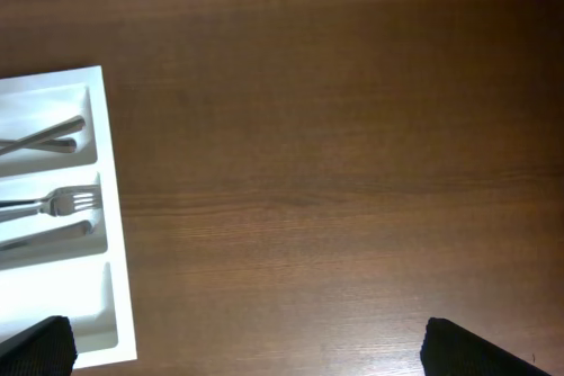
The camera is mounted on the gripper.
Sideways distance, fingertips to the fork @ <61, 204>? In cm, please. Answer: 22.6 cm left.
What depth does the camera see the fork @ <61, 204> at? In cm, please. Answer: 44.5 cm.
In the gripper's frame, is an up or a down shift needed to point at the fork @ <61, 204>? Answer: Down.
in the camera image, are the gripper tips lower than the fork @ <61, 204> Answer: Yes.
